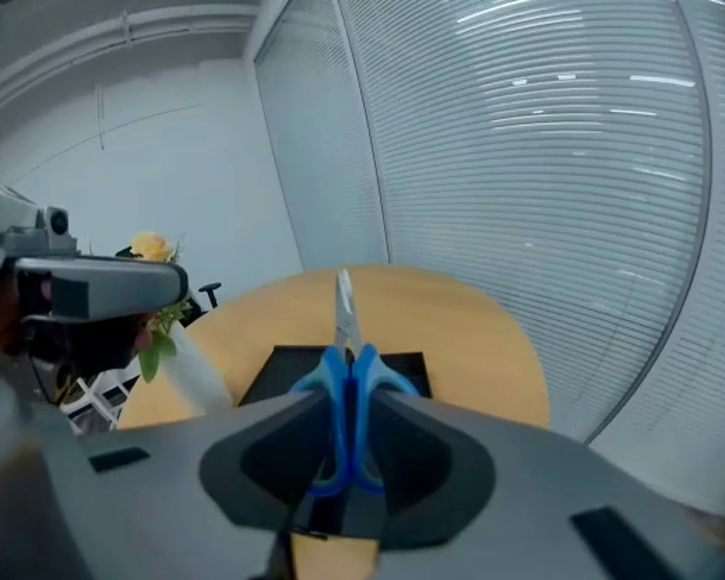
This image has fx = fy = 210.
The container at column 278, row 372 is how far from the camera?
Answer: 11.9 in
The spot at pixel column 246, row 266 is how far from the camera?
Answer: 65.4 in
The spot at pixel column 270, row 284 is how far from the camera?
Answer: 33.7 in
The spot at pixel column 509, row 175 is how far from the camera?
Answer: 19.8 in
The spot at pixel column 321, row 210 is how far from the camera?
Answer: 50.6 in
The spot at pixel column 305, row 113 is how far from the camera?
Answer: 38.8 in
